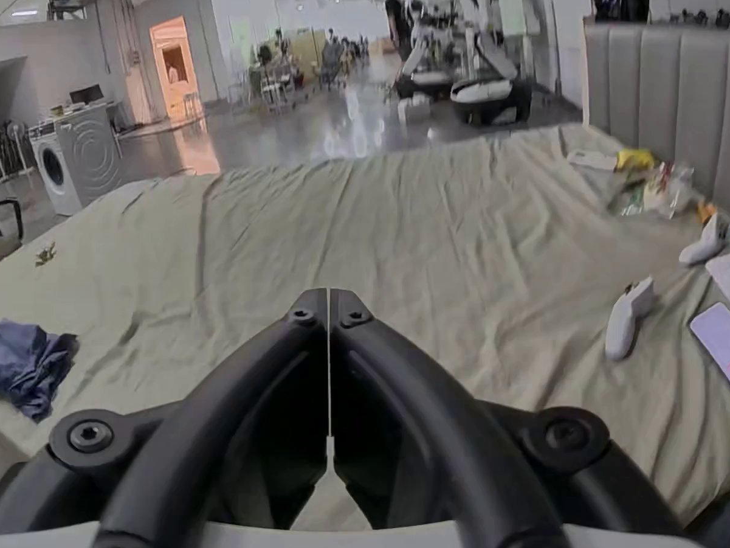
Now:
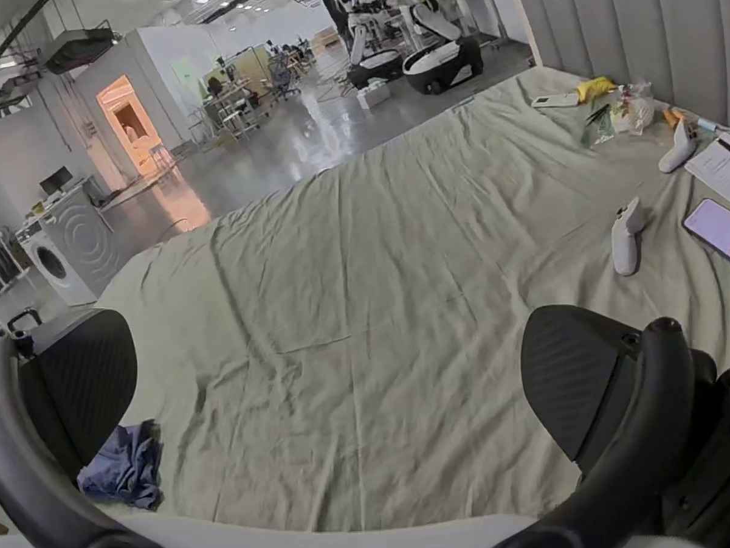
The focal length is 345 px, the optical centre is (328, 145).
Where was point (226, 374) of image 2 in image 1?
[164, 318]
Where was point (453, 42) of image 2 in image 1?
[506, 81]
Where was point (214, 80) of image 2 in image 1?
[266, 49]
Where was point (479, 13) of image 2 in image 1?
[540, 63]
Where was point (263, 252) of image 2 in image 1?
[250, 215]
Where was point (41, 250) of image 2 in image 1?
[47, 151]
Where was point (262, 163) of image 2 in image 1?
[287, 141]
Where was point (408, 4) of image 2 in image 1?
[474, 30]
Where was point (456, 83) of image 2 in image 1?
[497, 122]
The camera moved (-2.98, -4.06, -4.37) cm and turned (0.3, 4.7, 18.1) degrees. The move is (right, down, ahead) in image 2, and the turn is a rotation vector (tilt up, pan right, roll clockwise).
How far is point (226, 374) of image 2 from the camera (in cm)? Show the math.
In image 1: (164, 318)
Lens distortion: too large to triangulate
Depth ≈ 54.4 cm
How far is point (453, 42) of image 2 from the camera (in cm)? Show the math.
In image 1: (506, 81)
Lens distortion: too large to triangulate
Depth ≈ 286.8 cm
